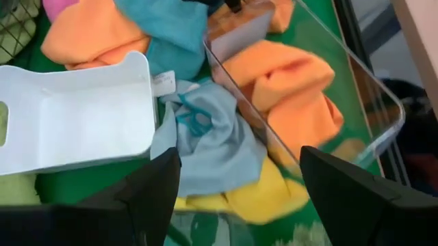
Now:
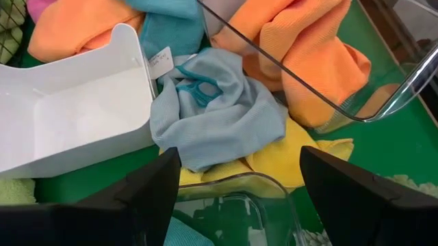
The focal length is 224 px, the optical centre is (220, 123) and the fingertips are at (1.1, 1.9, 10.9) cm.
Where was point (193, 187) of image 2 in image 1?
[178, 209]
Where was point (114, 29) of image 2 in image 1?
[127, 54]
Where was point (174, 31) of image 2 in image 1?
[177, 56]
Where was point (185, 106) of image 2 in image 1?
[181, 139]
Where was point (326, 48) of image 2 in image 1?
[308, 105]
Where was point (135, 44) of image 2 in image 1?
[145, 69]
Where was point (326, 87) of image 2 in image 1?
[300, 139]
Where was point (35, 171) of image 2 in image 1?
[39, 171]
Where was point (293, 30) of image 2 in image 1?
[281, 93]
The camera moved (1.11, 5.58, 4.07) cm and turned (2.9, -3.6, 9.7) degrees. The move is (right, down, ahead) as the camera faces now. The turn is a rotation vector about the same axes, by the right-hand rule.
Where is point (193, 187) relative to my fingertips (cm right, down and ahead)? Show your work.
Match in image 1: (178, 209)
Lens distortion: small
Corrected for the turn = (178, 209) rotated by (-2.9, 3.6, -9.7) degrees = (208, 226)
Parallax in y = 226 − 187 = 39 px
Pixels from centre = 226 − 123 = 103 px
Depth = (focal length × move down − pixels from centre × move ahead) / parallax = (224 × 5.58 − 103 × 4.07) / 39 = (1249.92 − 419.21) / 39 = 830.71 / 39 = 21.3 cm
Right of the camera = (x − centre x) × depth / focal length = (193 − 220) × 21.3 / 224 = -2.6 cm
Down from the camera = (y − centre y) × depth / focal length = (187 − 123) × 21.3 / 224 = 6.1 cm
From the fingertips = (right, down, depth) − fingertips = (-2.6, 6.1, 21.3) − (1.1, 1.9, 10.9) = (-3.7, 4.2, 10.4) cm
Is that point where the fingertips would close? no
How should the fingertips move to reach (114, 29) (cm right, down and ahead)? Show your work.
Match in image 1: (127, 54)
Lens distortion: small
Corrected for the turn = (127, 54) rotated by (-2.9, 3.6, -9.7) degrees = (135, 82)
Parallax in y = 82 − 29 = 53 px
Pixels from centre = 82 − 123 = -41 px
Depth = (focal length × move down − pixels from centre × move ahead) / parallax = (224 × 5.58 − (-41) × 4.07) / 53 = (1249.92 − (-166.87)) / 53 = 1416.79 / 53 = 26.7 cm
Right of the camera ≈ -12.8 cm
Down from the camera ≈ -11.5 cm
From the fingertips = (right, down, depth) − fingertips = (-12.8, -11.5, 26.7) − (1.1, 1.9, 10.9) = (-13.9, -13.4, 15.8) cm
Is that point where the fingertips would close? no
